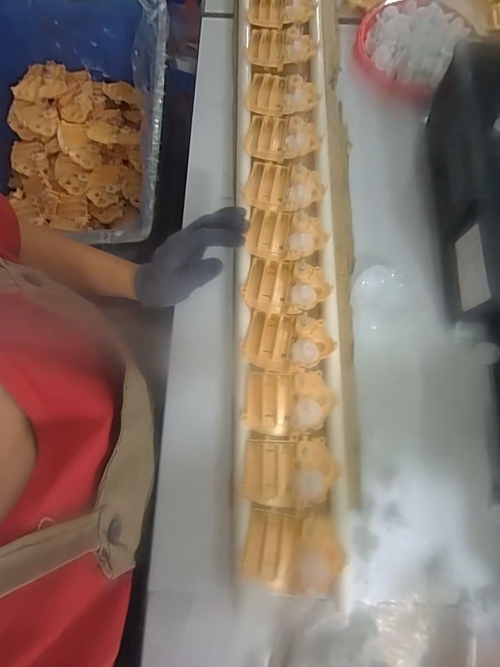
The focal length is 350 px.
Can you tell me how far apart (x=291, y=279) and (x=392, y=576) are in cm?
34.4

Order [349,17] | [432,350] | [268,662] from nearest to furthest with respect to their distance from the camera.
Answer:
[268,662], [432,350], [349,17]

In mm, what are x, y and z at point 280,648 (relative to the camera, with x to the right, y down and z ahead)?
(29, 319, 353)

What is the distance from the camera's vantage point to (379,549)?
0.381 meters

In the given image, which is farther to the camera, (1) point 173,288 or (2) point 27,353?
(1) point 173,288

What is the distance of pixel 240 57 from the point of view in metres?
0.523

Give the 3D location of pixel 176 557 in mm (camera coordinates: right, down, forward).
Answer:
(-81, 241, 369)

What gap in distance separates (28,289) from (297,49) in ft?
1.699

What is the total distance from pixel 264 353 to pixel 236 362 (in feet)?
0.109

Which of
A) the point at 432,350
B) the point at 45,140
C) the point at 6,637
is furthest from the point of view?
the point at 45,140

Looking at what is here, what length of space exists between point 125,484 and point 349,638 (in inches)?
11.69

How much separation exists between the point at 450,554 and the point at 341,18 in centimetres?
78.1

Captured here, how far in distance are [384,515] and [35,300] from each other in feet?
1.331

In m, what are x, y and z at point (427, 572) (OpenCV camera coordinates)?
(0.188, 0.256, 0.380)

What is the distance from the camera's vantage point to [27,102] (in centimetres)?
70.2

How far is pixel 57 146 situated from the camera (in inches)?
28.82

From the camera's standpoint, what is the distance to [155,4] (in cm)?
66.6

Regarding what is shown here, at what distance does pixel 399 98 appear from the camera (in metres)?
0.523

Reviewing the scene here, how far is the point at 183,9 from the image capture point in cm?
92.6

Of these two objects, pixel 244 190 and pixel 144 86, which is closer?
pixel 244 190

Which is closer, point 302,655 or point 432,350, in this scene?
point 302,655

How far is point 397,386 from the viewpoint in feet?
1.473

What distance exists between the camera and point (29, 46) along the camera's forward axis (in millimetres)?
735
